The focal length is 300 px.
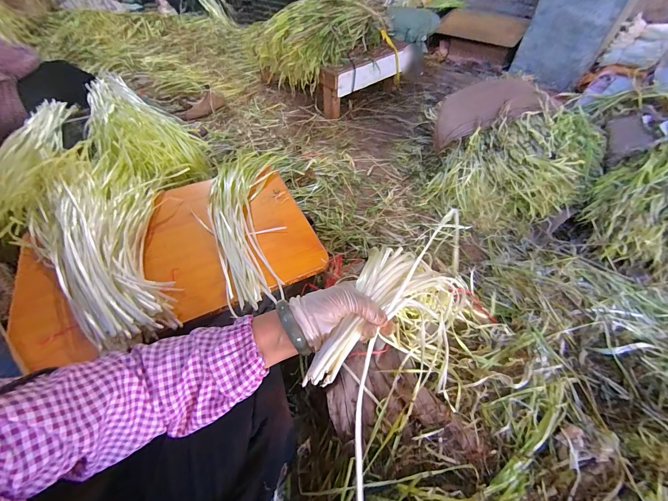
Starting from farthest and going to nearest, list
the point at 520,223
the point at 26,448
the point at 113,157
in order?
the point at 520,223 > the point at 113,157 > the point at 26,448

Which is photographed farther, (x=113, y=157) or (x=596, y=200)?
(x=596, y=200)

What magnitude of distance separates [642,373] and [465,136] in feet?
2.825

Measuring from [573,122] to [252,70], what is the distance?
6.126 feet

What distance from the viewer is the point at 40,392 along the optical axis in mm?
246

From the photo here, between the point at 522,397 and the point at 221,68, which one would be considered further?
the point at 221,68

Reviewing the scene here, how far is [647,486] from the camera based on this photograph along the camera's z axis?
53.7cm

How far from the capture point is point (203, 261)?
654mm

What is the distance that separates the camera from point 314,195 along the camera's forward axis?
1.237 meters

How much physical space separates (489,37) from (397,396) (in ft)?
8.112

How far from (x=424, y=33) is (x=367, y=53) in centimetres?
46.6

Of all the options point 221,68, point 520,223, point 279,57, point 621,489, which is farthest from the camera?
point 221,68

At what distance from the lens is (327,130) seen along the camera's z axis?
1.546 meters

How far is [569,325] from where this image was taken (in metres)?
0.780

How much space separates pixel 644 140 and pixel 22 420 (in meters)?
1.459

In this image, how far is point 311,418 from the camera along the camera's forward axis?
0.697 meters

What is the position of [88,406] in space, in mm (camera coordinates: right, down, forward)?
(-224, 142, 274)

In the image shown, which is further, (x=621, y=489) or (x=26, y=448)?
(x=621, y=489)

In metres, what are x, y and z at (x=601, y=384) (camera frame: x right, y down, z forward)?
(0.671, 0.337, 0.754)

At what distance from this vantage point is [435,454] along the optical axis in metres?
0.564

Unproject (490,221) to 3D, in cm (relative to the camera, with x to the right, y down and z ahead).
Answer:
(57.6, -10.6, 110.4)

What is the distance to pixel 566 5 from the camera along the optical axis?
1720 mm

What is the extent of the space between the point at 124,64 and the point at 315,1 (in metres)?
0.994
